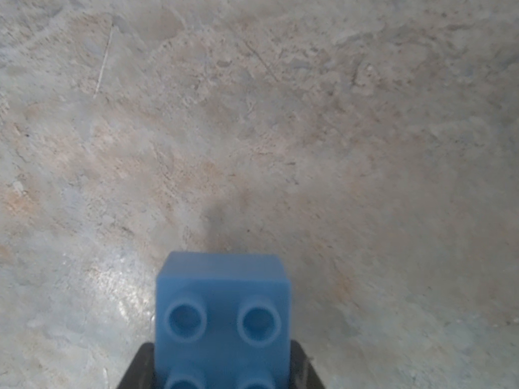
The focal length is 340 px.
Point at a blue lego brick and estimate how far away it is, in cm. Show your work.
Pixel: (223, 299)
Edge pixels: (155, 348), (289, 351)
Apparent size = √((289 - 155)² + (351 - 348)²) = 134 px
Real size ≈ 3.1 cm
Distance = focal length × real size / apparent size = 340 × 3.1 / 134 = 7.9 cm
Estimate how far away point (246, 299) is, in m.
0.078
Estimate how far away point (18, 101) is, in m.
0.122
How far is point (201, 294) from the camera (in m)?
0.079
